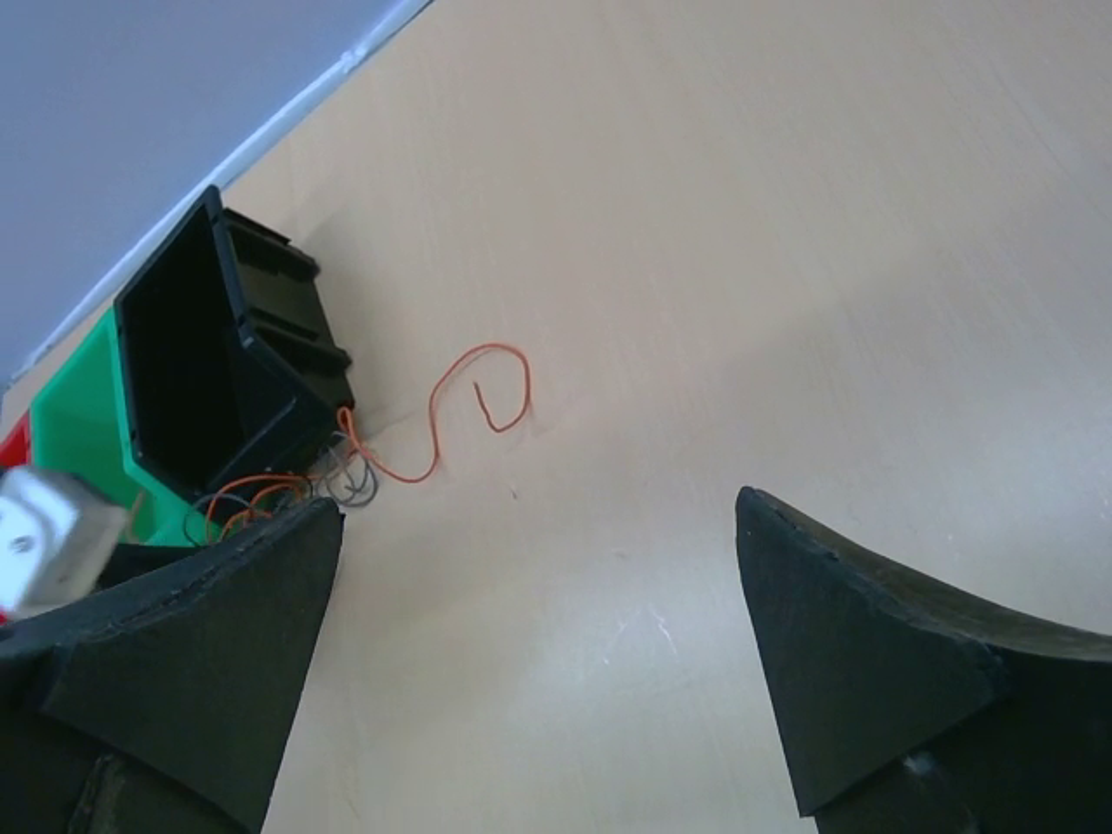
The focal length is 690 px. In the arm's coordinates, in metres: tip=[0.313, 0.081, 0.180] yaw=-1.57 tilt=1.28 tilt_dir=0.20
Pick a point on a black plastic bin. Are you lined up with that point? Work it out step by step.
Black plastic bin: pixel (233, 364)
Spot straight below the gripper: (767, 579)
Offset right in the picture ≈ -0.371 m
Offset up in the picture ≈ 0.181 m
Picture right, in the arm's axes = (cos(yaw), sin(yaw)) = (cos(-1.57), sin(-1.57)) = (0.001, -1.000)
Picture up, in the arm's axes = (-sin(yaw), cos(yaw)) = (1.000, 0.001)
Move = offset right × picture right + offset up × picture up = -0.371 × (0.001, -1.000) + 0.181 × (1.000, 0.001) = (0.181, 0.371) m
Target = tip + move = (0.313, 0.081) + (0.181, 0.371) = (0.494, 0.452) m
Length of the move = √(0.181² + 0.371²) = 0.413 m
Lined up (within 0.02 m)? 0.413 ≥ 0.02, so no
